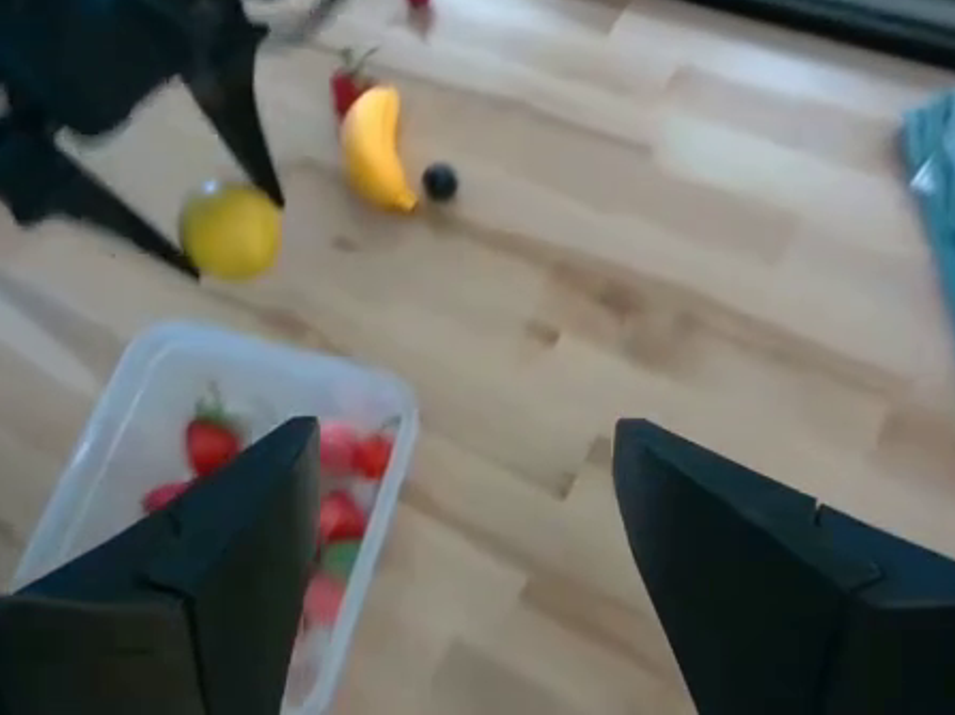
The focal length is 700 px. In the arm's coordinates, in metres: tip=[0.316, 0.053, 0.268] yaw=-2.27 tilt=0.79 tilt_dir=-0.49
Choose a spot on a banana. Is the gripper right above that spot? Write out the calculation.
Banana: pixel (374, 150)
Spot straight below the gripper: (549, 572)
Offset right in the picture ~ -0.093 m
Offset up in the picture ~ 0.260 m
Picture right, in the arm's axes = (cos(yaw), sin(yaw)) = (cos(-2.27), sin(-2.27)) = (-0.644, -0.765)
Picture up, in the arm's axes = (-sin(yaw), cos(yaw)) = (0.765, -0.644)
Move = offset right * picture right + offset up * picture up = -0.093 * (-0.644, -0.765) + 0.260 * (0.765, -0.644) = (0.259, -0.096) m
New position = tip + move = (0.316, 0.053) + (0.259, -0.096) = (0.575, -0.043) m
Distance to move = sqrt(0.259**2 + (-0.096)**2) = 0.276 m
Lined up (within 0.02 m)? 0.276 >= 0.02, so no
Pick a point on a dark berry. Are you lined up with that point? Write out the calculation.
Dark berry: pixel (439, 184)
Spot straight below the gripper: (549, 572)
Offset right in the picture ~ -0.053 m
Offset up in the picture ~ 0.236 m
Picture right, in the arm's axes = (cos(yaw), sin(yaw)) = (cos(-2.27), sin(-2.27)) = (-0.644, -0.765)
Picture up, in the arm's axes = (-sin(yaw), cos(yaw)) = (0.765, -0.644)
Move = offset right * picture right + offset up * picture up = -0.053 * (-0.644, -0.765) + 0.236 * (0.765, -0.644) = (0.215, -0.111) m
New position = tip + move = (0.316, 0.053) + (0.215, -0.111) = (0.531, -0.058) m
Distance to move = sqrt(0.215**2 + (-0.111)**2) = 0.242 m
Lined up (within 0.02 m)? 0.242 >= 0.02, so no
